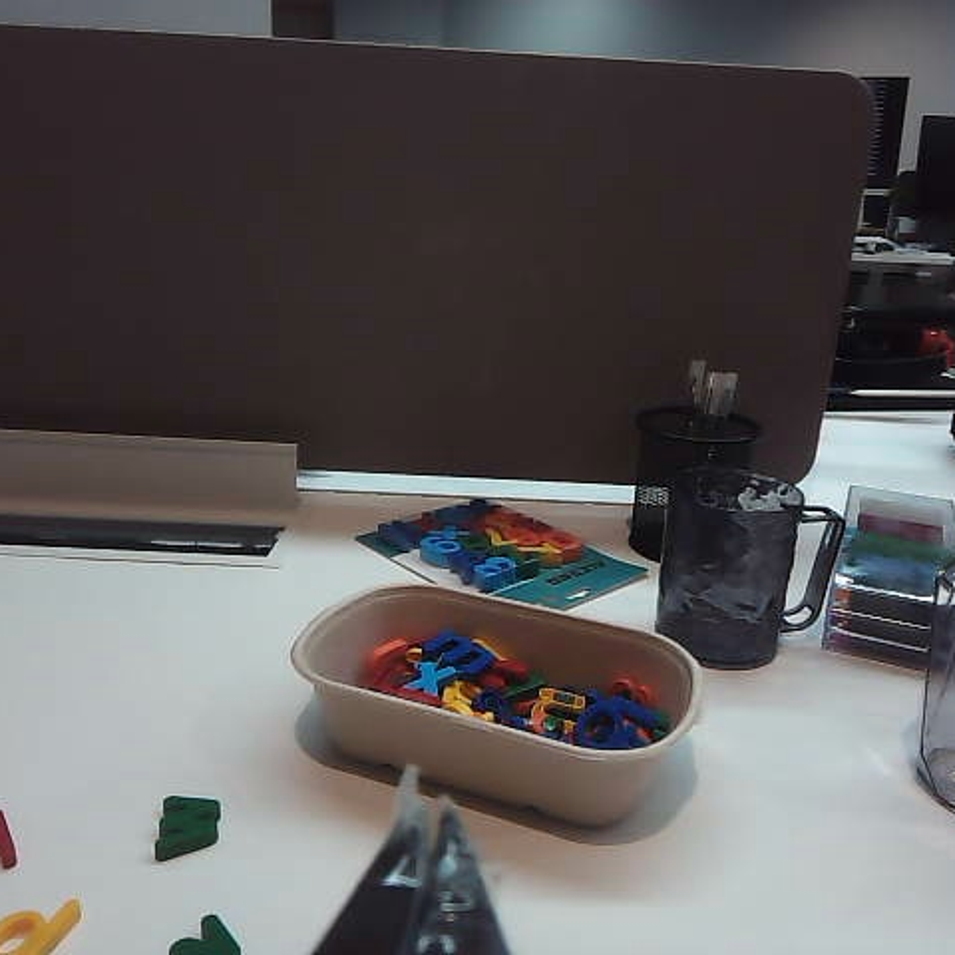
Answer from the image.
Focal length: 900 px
Of the tray near (x=464, y=747) and the dark mug near (x=731, y=568), the manipulator's fingertips sit nearer to the tray.
